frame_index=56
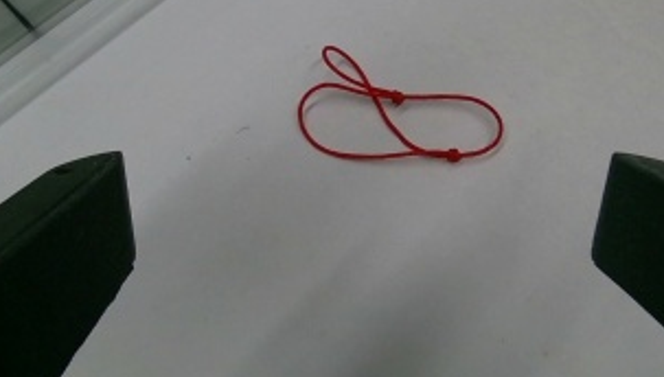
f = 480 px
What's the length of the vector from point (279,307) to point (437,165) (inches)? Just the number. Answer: 2.7
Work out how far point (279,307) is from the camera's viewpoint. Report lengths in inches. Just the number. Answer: 5.7
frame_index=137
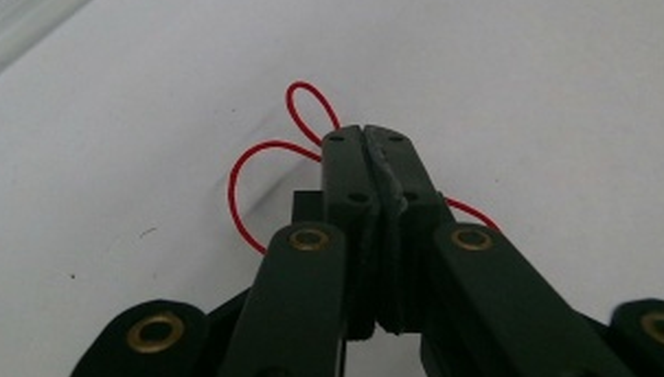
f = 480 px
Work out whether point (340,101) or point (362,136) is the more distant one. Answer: point (340,101)
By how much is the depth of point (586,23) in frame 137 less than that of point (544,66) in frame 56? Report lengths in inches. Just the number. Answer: 1.0
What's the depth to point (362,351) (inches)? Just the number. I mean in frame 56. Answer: 5.5
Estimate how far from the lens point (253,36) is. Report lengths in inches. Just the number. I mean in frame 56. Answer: 7.1
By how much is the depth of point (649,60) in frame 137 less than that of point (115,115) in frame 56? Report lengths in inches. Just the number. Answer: 1.2
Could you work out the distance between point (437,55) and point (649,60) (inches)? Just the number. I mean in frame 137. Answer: 2.5
